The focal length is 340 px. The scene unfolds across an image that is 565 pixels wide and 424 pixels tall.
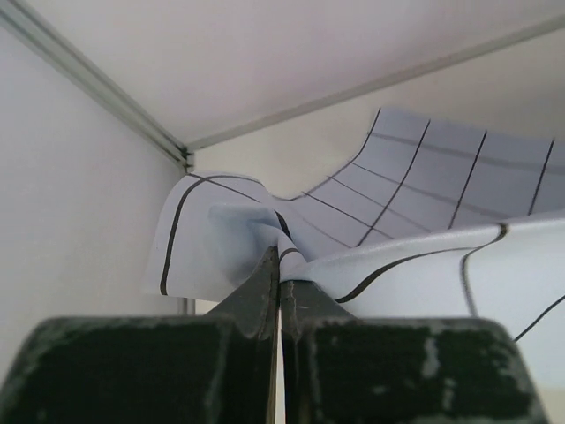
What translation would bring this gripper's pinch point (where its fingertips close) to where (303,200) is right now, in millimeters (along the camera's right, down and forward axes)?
(31, -37, 403)

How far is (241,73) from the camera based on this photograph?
1.905ft

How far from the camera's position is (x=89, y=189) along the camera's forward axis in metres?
0.50

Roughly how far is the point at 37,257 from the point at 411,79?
614 mm

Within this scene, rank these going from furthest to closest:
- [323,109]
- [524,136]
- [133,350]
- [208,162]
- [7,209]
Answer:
[208,162]
[323,109]
[524,136]
[7,209]
[133,350]

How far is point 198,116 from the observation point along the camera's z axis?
0.66m

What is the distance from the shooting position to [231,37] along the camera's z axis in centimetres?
51.8

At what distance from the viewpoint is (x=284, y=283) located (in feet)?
0.33

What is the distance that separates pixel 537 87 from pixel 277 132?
416mm

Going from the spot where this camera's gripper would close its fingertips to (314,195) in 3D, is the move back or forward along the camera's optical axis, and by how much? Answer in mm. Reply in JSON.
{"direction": "forward", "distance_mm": 401}

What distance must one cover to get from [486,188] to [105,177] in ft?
1.84

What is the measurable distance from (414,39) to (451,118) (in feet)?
0.48

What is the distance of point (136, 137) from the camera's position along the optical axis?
632 mm

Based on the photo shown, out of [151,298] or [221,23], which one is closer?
[221,23]

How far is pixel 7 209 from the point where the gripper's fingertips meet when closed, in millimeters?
390

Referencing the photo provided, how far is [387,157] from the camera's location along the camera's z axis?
1.765ft

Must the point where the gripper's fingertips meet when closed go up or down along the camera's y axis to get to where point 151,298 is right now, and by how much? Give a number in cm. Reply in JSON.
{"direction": "down", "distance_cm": 12.5}

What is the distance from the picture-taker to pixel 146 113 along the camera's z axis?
63.8 cm

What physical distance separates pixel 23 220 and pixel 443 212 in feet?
1.71

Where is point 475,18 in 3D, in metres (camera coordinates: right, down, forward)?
(0.299, -0.304, 0.533)

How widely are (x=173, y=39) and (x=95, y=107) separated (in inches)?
6.72

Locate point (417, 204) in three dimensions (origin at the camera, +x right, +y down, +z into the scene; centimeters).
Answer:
(18.3, -1.1, 47.5)

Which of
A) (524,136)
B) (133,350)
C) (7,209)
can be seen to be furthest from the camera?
(524,136)

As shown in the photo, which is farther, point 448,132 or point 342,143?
point 342,143

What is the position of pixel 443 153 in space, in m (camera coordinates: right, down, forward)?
(0.235, -0.088, 0.507)

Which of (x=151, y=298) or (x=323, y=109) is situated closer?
(x=151, y=298)

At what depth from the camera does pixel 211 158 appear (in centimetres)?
68.1
